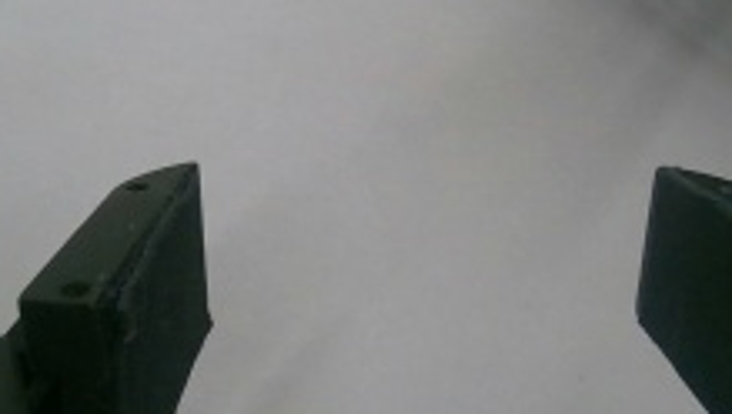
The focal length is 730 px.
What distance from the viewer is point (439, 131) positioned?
239 mm

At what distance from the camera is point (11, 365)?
0.069 m

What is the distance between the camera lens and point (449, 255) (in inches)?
8.32

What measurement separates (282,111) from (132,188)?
127 millimetres

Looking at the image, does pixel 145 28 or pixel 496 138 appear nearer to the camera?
pixel 145 28

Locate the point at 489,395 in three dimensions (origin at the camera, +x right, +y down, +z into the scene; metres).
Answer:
(0.032, 0.049, 0.189)

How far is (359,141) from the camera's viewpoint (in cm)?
22.4

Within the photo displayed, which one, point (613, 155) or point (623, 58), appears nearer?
point (613, 155)

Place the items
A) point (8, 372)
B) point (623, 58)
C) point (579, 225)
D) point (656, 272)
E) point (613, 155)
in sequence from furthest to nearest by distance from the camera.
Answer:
point (623, 58) → point (613, 155) → point (579, 225) → point (656, 272) → point (8, 372)

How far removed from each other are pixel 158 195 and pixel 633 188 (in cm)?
20.6

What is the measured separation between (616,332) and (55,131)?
169 millimetres

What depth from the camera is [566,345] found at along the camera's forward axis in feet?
0.681

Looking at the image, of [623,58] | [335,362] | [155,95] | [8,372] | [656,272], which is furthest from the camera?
[623,58]

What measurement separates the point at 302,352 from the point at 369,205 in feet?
0.171

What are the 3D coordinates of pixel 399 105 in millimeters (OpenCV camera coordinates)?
(11, -34, 240)

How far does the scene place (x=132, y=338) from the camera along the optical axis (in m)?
0.074

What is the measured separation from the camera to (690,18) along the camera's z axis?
34.4 cm

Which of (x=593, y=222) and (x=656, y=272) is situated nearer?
(x=656, y=272)

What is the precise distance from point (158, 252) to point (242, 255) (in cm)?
10.4

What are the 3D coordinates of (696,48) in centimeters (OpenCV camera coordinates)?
(15.0, -7.2, 33.0)

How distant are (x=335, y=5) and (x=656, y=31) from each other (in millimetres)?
157

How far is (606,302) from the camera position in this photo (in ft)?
0.730

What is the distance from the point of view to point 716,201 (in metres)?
0.092
